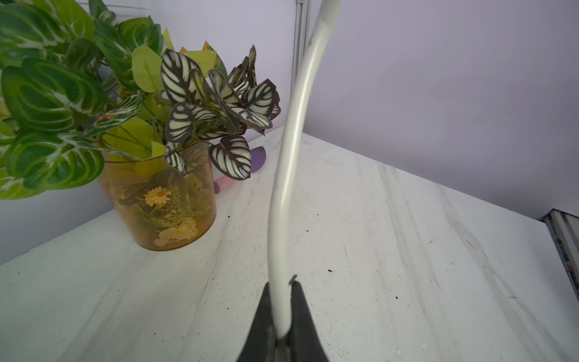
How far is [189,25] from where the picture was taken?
0.398m

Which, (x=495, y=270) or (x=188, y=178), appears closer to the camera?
(x=188, y=178)

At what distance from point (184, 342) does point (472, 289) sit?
1.364ft

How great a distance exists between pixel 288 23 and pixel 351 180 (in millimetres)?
480

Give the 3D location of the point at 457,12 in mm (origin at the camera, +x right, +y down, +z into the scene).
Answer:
(370, -331, 433)

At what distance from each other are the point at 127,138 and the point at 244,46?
399 mm

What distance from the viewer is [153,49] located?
200 mm

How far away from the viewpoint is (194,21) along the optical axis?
0.403 metres

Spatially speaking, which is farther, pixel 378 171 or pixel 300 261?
pixel 378 171

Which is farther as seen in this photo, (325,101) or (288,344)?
(325,101)

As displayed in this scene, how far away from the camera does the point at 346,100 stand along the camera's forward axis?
65.7 centimetres

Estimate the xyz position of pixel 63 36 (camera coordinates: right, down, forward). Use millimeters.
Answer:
(-176, -106, 161)

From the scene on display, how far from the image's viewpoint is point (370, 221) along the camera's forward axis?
412 millimetres

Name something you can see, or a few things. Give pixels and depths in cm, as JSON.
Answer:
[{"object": "amber pot", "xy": [166, 204], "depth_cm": 28.5}]

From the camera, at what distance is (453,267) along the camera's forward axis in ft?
1.120

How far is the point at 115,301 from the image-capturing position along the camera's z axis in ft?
0.890

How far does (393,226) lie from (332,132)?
0.412 meters

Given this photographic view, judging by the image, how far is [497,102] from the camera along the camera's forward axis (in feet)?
1.468
